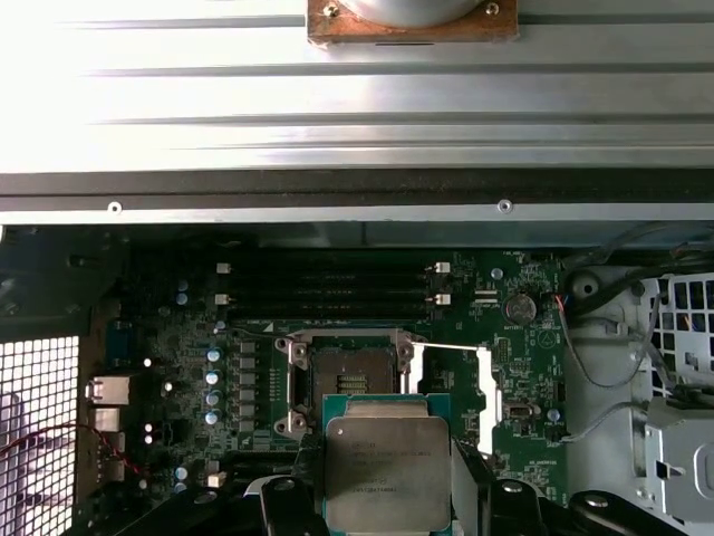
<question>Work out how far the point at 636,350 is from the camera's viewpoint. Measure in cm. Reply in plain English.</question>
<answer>Approximately 30.8 centimetres.</answer>
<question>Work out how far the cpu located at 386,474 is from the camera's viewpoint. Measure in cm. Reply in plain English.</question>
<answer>Approximately 14.9 centimetres.</answer>
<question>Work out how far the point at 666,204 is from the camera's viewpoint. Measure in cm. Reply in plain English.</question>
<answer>Approximately 15.0 centimetres.</answer>
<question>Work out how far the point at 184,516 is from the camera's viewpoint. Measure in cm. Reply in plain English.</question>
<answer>Approximately 9.6 centimetres.</answer>
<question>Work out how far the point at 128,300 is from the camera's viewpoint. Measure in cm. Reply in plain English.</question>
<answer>Approximately 30.5 centimetres.</answer>
